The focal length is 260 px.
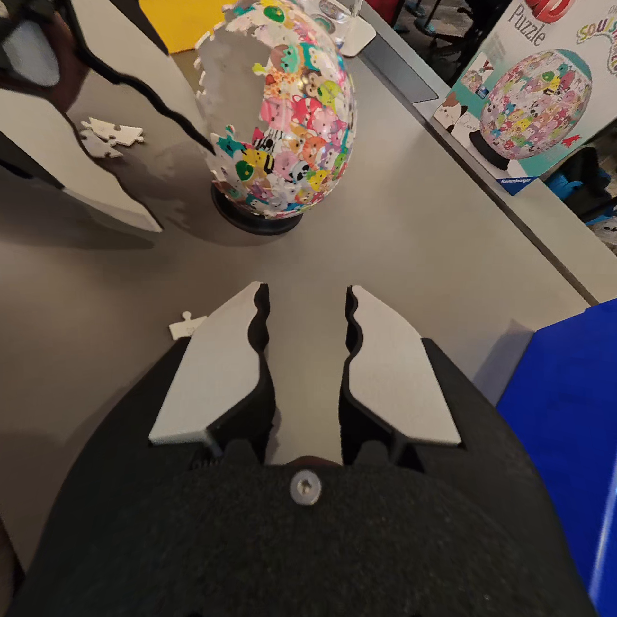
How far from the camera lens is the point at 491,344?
28.0cm

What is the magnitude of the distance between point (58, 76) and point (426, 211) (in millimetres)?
351

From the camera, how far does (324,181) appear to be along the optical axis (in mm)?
184

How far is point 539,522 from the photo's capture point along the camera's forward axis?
0.158 ft

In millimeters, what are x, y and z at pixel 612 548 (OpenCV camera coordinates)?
(266, 210, 226)

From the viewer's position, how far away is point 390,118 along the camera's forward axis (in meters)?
0.398

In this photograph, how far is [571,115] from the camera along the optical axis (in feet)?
1.089

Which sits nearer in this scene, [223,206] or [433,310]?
[223,206]

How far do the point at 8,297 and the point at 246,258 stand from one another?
0.513 ft

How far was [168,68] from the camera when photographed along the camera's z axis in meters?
0.153

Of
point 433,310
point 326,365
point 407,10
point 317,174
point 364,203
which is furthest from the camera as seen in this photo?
point 407,10

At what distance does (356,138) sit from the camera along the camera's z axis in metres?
0.351

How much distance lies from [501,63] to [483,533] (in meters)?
0.539

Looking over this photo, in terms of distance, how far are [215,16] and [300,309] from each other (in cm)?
35.7

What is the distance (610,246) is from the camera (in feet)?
6.368

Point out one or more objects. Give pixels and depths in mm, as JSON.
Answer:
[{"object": "ball", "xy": [300, 133], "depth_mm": 154}, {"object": "puzzle box", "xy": [540, 100], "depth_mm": 344}, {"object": "stand", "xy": [257, 224], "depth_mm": 239}]

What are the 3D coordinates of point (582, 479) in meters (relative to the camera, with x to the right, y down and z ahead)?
(0.147, 0.091, 0.138)

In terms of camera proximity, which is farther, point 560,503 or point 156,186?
point 156,186
